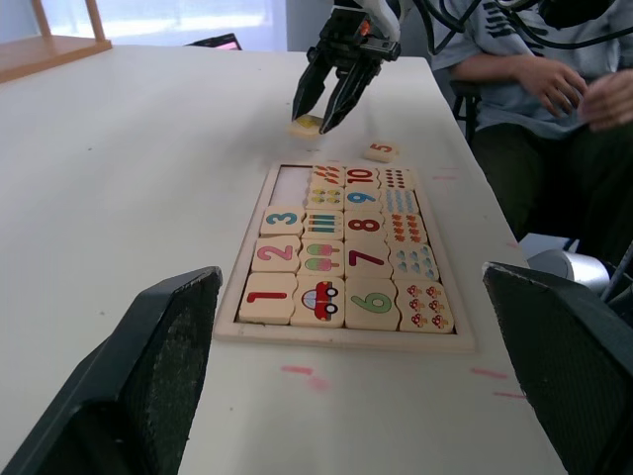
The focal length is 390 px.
1. Please tell me the depth of pixel (128, 179) as seen from the camera. Answer in a sentence.
From the viewpoint of this photo, pixel (128, 179) is 0.320 m away.
2. How distant is pixel (128, 179) from pixel (558, 89)? Tell me briefly.
As the crow flies, pixel (558, 89) to pixel (128, 179) is 0.850 m.
3. Tell me the distance between the camera and pixel (300, 294). Tell me briefly.
The range from the camera to pixel (300, 294) is 0.214 m.
